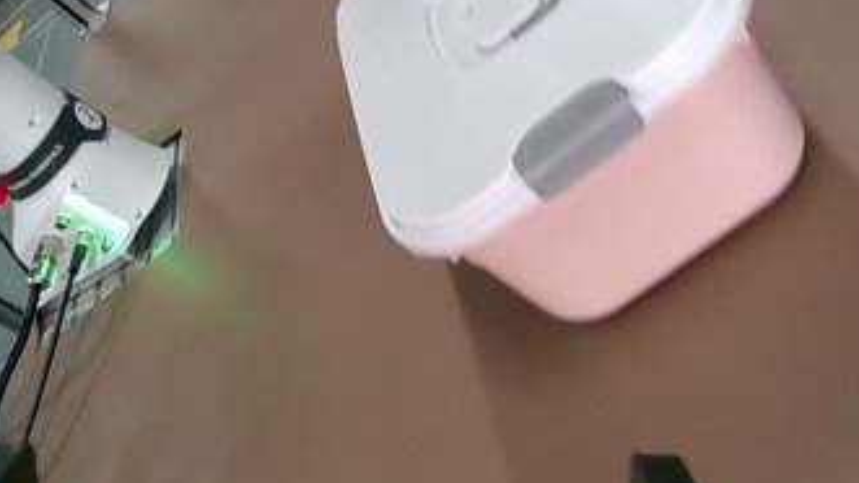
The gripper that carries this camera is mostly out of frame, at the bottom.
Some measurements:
Q: The box at (577, 118), relative to the gripper: left side or right side?
A: right
Q: Point the gripper at the box at (577, 118): going by the camera picture, up or down?
A: up
Q: If we only count the gripper's forward direction, how far is the box at (577, 118) from the fingertips? Round it.
A: 35 cm
